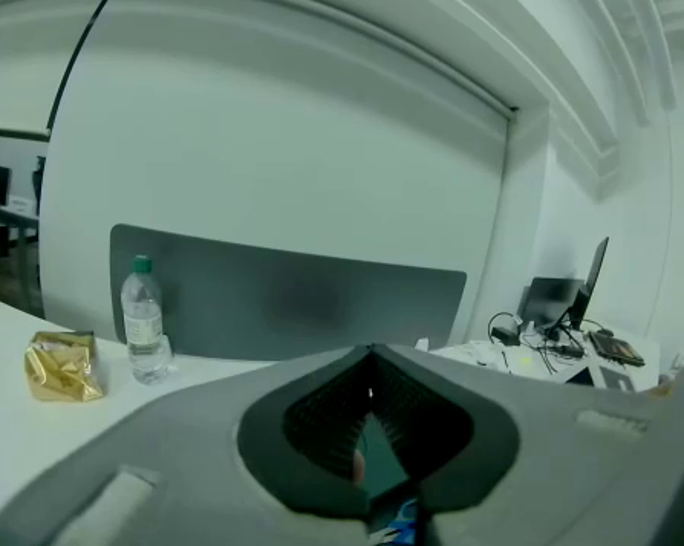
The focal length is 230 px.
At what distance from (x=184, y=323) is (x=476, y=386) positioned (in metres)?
0.502

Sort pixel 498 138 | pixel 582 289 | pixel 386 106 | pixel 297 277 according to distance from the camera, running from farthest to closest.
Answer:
pixel 498 138
pixel 582 289
pixel 386 106
pixel 297 277

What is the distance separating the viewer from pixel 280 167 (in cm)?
62.5

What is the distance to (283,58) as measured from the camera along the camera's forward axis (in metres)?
0.520

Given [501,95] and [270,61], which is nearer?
[270,61]

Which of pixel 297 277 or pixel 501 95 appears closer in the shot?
pixel 297 277

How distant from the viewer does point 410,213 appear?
78.8cm

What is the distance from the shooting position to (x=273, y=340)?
0.485 m

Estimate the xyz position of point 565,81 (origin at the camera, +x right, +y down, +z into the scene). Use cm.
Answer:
(111.2, -93.1, 58.1)

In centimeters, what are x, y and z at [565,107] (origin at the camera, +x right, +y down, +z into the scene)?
(119.0, -85.3, 68.8)

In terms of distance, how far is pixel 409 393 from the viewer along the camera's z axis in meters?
0.084

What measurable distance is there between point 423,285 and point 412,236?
316mm

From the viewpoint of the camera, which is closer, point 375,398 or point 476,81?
point 375,398

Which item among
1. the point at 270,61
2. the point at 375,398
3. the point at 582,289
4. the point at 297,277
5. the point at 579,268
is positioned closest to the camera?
the point at 375,398

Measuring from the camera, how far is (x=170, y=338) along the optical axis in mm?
423

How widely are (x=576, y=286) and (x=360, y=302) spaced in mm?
1353

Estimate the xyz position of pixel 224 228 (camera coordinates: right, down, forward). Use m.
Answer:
(-0.342, -0.119, 0.633)

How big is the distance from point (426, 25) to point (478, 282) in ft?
3.643

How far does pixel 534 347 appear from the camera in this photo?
679mm

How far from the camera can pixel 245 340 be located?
468mm

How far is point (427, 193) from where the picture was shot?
78.5cm

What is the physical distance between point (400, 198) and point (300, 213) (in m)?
0.349

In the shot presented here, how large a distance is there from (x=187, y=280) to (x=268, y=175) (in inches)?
14.89
